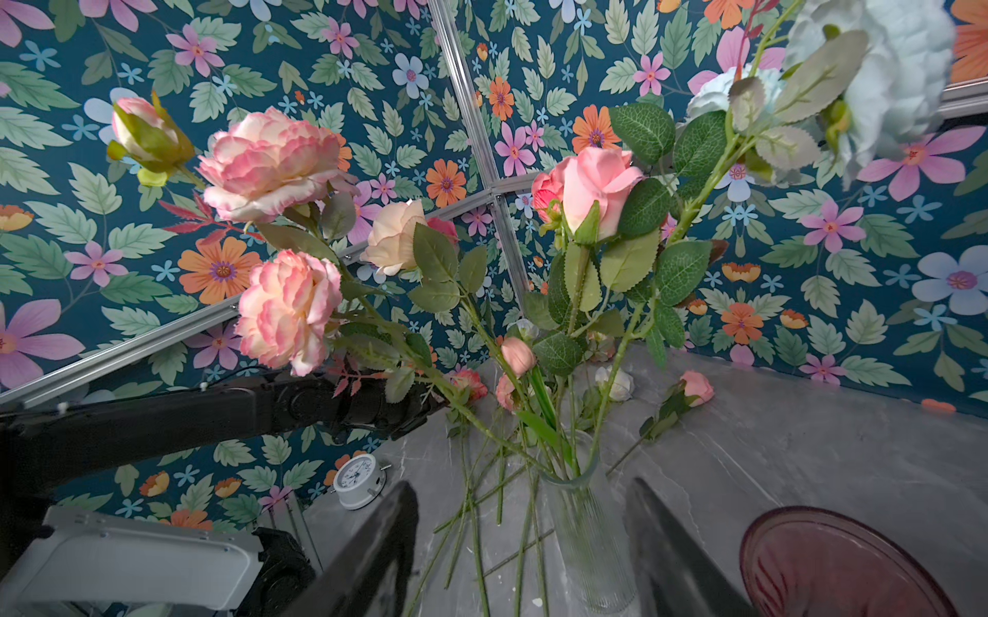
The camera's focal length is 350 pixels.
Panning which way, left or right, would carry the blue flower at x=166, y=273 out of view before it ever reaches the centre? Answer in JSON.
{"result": "right"}
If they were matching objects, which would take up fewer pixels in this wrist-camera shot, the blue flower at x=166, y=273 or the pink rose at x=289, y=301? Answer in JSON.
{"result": "the blue flower"}
